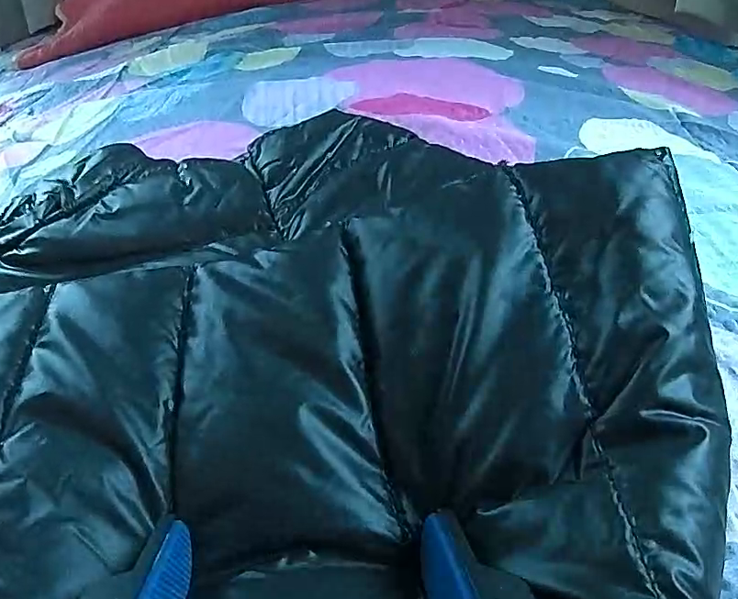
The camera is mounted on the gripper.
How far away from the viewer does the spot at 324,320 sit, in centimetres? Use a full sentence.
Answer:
The spot at 324,320 sits 13.9 cm from the camera.
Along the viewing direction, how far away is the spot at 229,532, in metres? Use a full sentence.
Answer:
Relative to the camera, the spot at 229,532 sits at a depth of 0.106 m.
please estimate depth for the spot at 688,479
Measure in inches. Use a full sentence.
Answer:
From where the picture was taken, the spot at 688,479 is about 4.0 in away.
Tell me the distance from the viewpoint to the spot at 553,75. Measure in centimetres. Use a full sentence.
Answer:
Seen from the camera, the spot at 553,75 lies at a depth of 40.4 cm.
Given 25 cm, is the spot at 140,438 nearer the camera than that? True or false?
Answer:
True.
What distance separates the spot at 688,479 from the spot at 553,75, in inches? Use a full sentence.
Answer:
From the spot at 688,479 to the spot at 553,75 it is 14.9 in.
